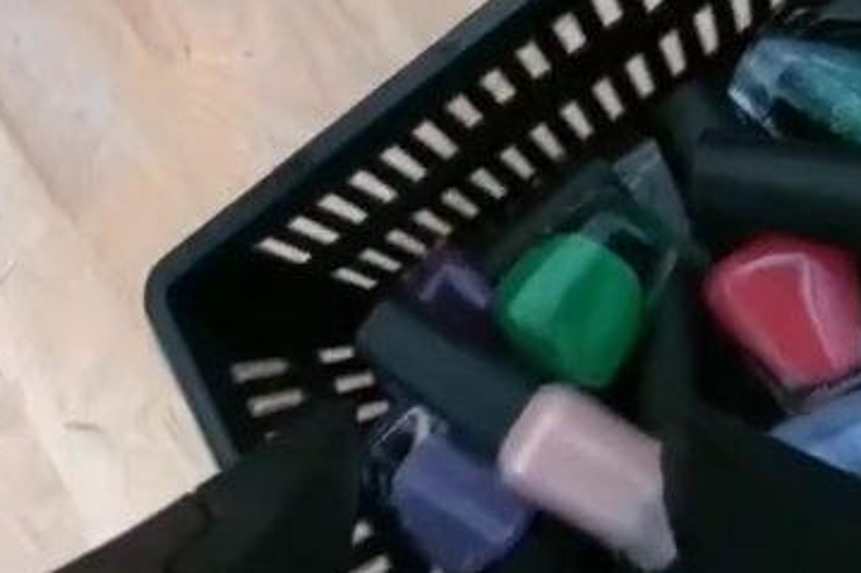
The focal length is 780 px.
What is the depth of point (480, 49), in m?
0.116
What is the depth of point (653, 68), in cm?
13.7
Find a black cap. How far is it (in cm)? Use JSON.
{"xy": [819, 192], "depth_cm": 11.9}
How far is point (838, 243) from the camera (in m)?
0.122
